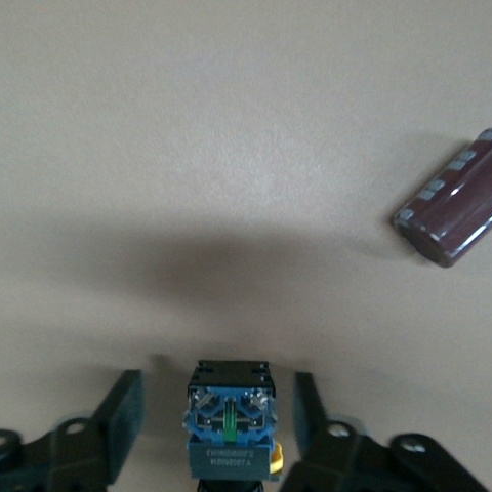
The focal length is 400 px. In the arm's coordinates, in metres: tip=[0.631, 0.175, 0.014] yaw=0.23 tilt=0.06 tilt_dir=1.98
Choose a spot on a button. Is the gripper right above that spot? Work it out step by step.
Button: pixel (228, 424)
Where the gripper would land: (220, 391)
Gap right in the image ≈ 0.003 m
Gap up in the image ≈ -0.008 m
Image right, in the arm's axes = (cos(yaw), sin(yaw)) = (cos(0.23), sin(0.23)) = (0.974, 0.228)
Image up, in the arm's axes = (-sin(yaw), cos(yaw)) = (-0.228, 0.974)
Move = gap right × image right + gap up × image up = 0.003 × (0.974, 0.228) + (-0.008) × (-0.228, 0.974) = (0.005, -0.007) m
Target = tip + move = (0.631, 0.175) + (0.005, -0.007) = (0.636, 0.168) m
Distance to move = √(0.005² + (-0.007)²) = 0.009 m
Lined up (within 0.02 m)? 0.009 < 0.02, so yes
